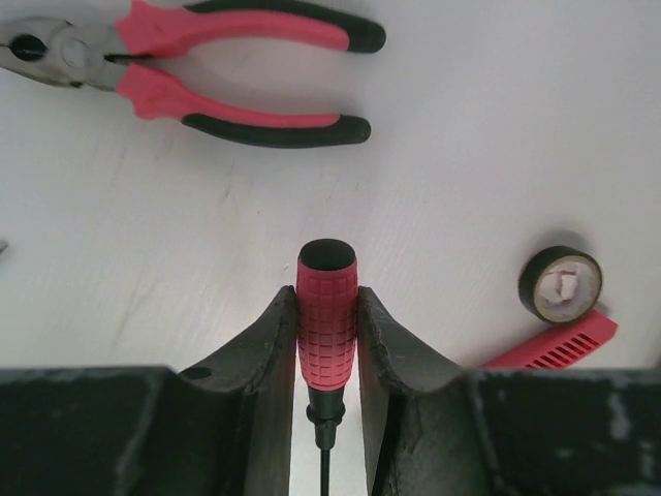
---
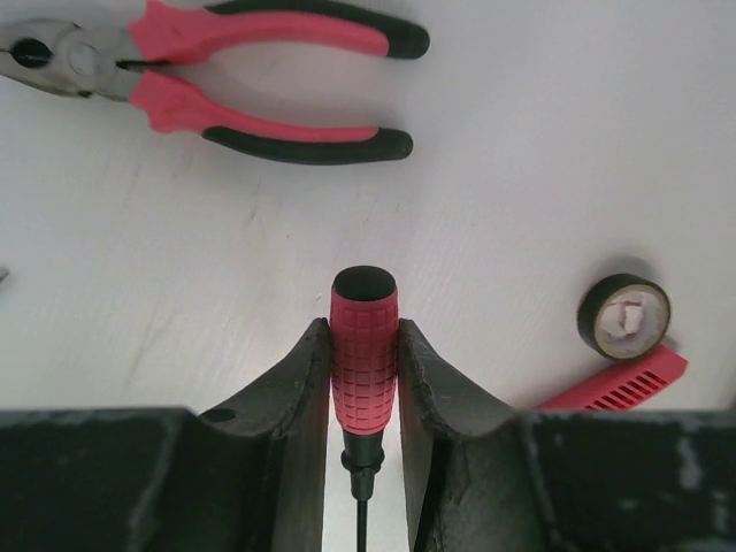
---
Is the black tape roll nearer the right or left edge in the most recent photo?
Right.
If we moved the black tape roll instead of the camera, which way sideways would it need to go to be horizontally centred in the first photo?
Left.
